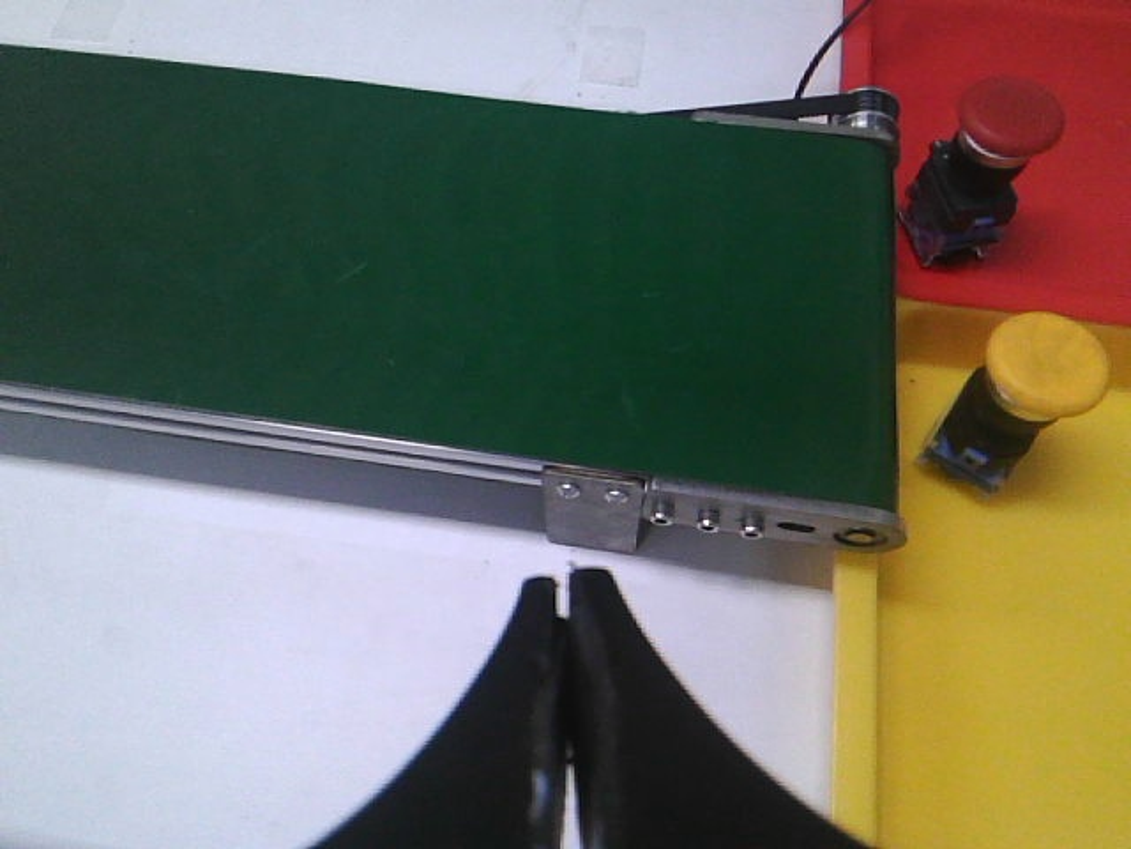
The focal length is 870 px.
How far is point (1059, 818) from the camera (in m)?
0.29
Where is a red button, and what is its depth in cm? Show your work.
Position in the image: (1011, 115)
Endpoints: (960, 116), (1062, 116)
Size in pixels = 1062 - 960 = 102 px
Real size ≈ 3.6 cm
Distance from the camera = focal length · real size / size in pixels = 870 · 3.6 / 102 = 30.7 cm
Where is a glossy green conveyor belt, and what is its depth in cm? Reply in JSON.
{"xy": [598, 290], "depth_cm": 30.3}
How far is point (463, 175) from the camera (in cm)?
32.5
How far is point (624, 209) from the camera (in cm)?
31.8
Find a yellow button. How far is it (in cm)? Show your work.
Position in the image: (1047, 363)
Endpoints: (1047, 313), (1047, 420)
Size in pixels = 420 - 313 = 107 px
Real size ≈ 3.7 cm
Distance from the camera = focal length · real size / size in pixels = 870 · 3.7 / 107 = 30.1 cm
